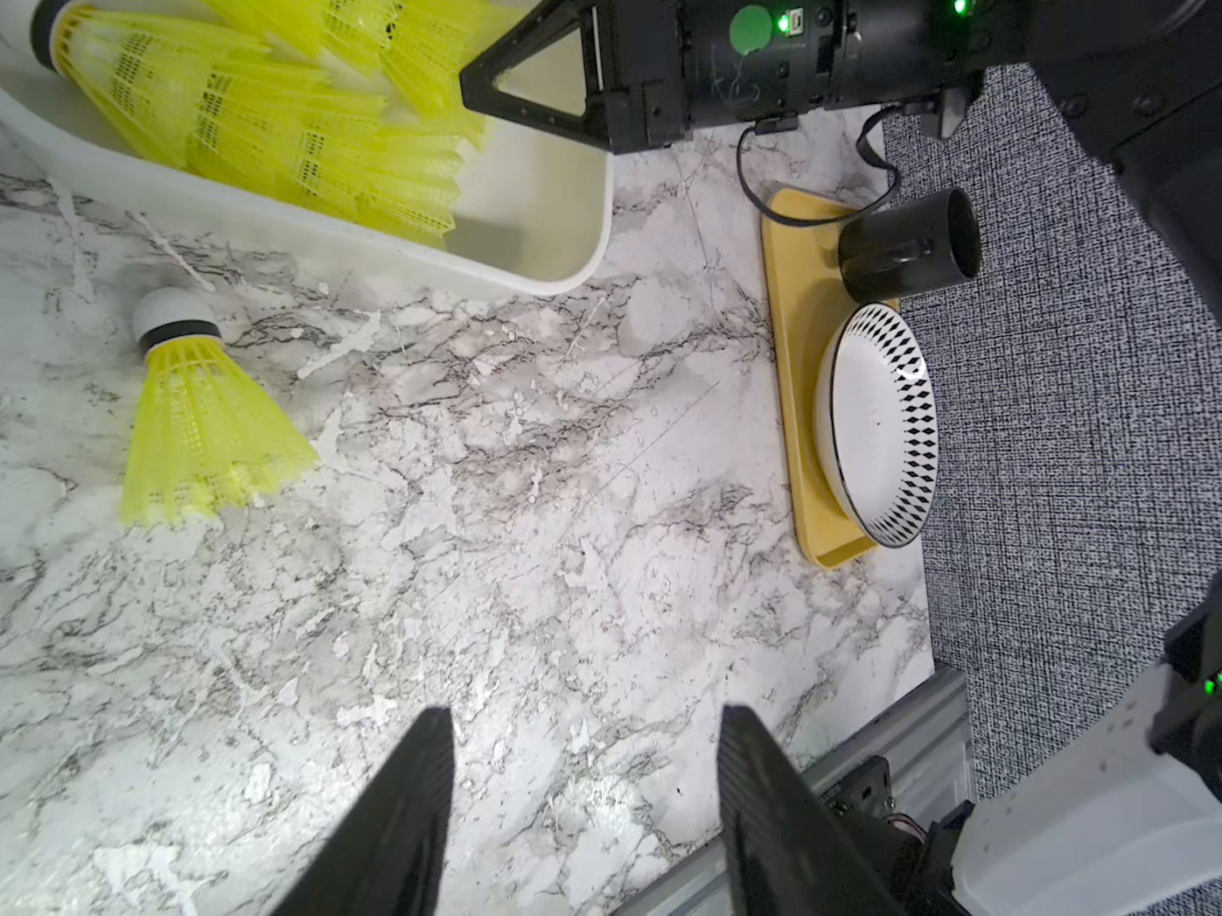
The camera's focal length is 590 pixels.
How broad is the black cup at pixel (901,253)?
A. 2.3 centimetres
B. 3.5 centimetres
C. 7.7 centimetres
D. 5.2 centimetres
C
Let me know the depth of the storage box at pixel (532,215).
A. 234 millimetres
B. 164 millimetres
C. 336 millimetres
C
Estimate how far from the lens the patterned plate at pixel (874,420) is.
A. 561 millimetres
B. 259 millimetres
A
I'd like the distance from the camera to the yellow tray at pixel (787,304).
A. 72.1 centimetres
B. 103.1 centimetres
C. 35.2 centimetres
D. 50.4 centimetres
D
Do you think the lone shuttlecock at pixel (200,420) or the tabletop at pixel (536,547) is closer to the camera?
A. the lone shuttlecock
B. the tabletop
A
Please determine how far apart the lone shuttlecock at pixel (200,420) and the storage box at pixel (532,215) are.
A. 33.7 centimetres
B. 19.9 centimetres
B
